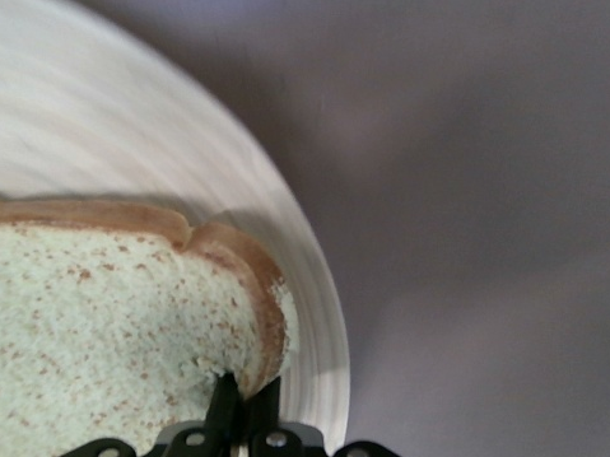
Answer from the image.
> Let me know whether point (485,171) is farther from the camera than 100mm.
yes
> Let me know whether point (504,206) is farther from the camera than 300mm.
no
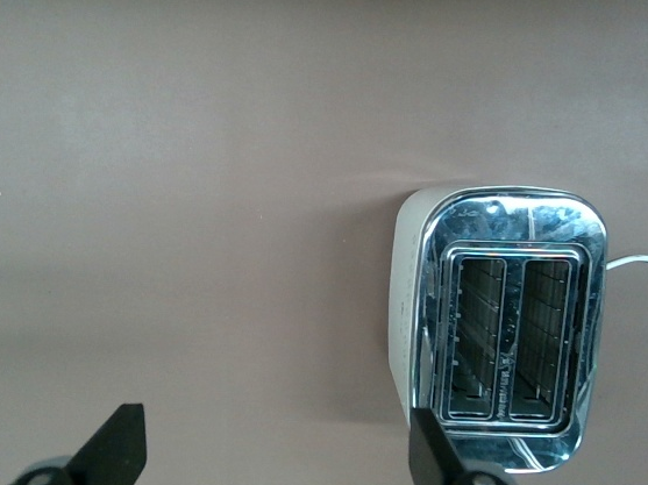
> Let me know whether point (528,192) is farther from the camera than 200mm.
yes
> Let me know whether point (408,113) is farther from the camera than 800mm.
no
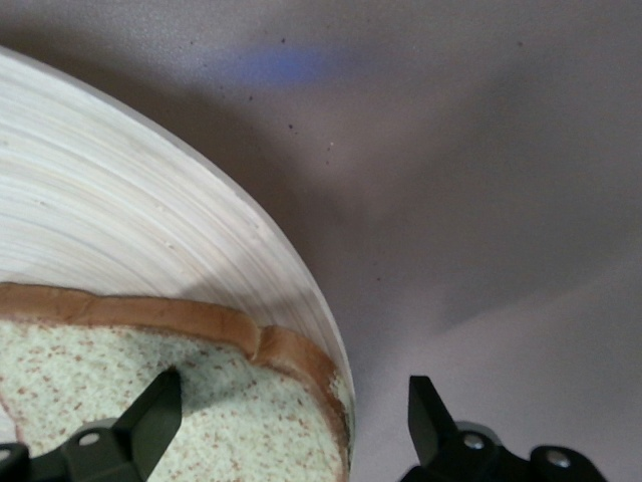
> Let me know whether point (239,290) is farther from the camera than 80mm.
yes
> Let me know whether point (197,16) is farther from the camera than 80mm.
yes
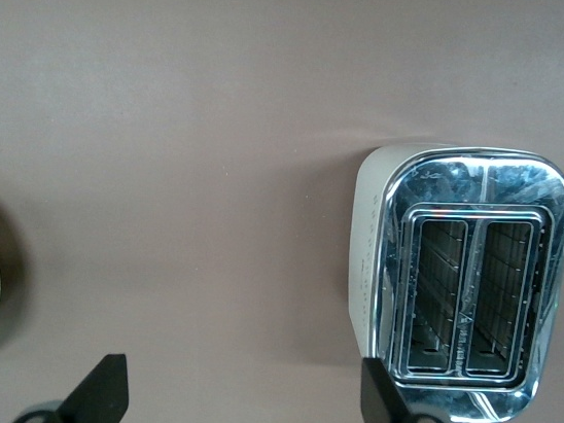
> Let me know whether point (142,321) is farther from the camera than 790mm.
no
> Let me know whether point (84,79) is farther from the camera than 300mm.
yes
